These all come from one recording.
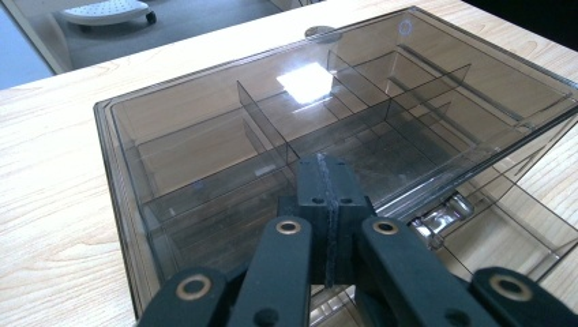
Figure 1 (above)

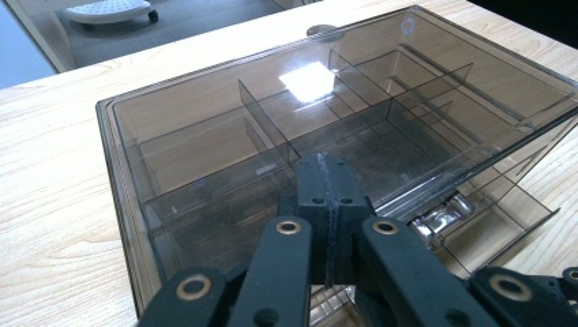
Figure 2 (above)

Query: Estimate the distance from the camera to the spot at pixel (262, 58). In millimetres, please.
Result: Somewhere near 188 mm.
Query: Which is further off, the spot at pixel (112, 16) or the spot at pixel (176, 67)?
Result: That's the spot at pixel (112, 16).
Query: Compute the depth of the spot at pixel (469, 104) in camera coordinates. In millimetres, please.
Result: 209 mm.
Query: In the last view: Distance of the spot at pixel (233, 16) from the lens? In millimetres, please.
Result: Close to 1594 mm.
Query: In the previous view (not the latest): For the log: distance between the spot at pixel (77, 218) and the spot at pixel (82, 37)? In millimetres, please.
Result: Straight line: 1662 mm.
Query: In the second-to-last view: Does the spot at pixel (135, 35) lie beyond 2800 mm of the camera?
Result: Nope.
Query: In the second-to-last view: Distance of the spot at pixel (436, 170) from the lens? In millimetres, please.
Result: Maybe 122 mm.
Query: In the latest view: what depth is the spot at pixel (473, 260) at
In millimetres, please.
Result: I'd estimate 203 mm.
